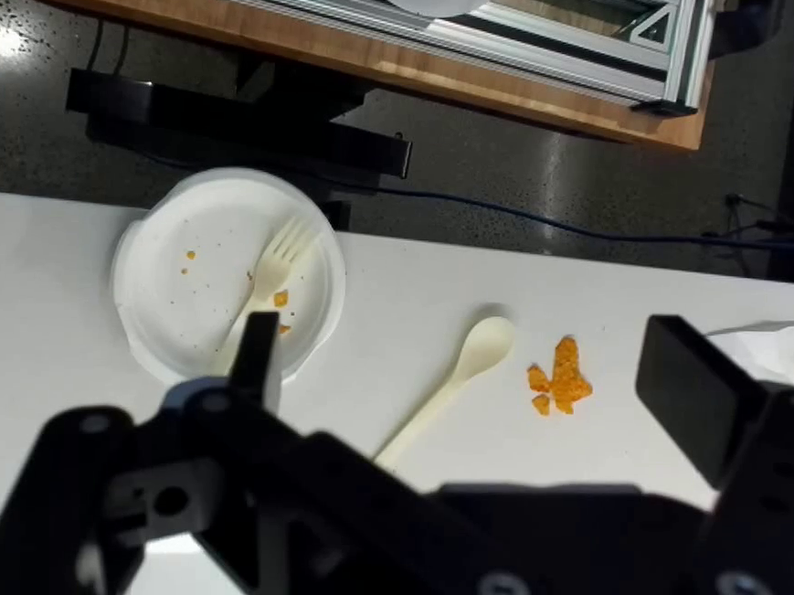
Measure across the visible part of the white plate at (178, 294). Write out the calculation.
Real size ~ 15.0 cm
Opposite edges: (112, 279), (344, 270)
Apparent size = sqrt((344 - 112)**2 + (279 - 270)**2) = 232 px
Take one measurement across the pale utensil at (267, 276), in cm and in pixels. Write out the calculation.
Real size ~ 10.6 cm
Opposite edges: (216, 354), (304, 222)
Apparent size = sqrt((304 - 216)**2 + (354 - 222)**2) = 159 px
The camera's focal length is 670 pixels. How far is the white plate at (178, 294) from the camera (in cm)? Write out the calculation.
Distance = focal length * real size / apparent size = 670 * 15.0 / 232 = 43.3 cm
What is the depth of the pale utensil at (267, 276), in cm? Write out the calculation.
Distance = focal length * real size / apparent size = 670 * 10.6 / 159 = 44.7 cm
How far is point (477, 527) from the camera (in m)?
0.082
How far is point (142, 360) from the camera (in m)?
0.423
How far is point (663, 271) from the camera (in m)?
0.533
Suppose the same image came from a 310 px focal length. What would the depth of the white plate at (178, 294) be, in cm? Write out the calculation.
Distance = focal length * real size / apparent size = 310 * 15.0 / 232 = 20.0 cm
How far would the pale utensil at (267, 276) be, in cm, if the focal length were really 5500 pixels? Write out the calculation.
Distance = focal length * real size / apparent size = 5500 * 10.6 / 159 = 366.7 cm
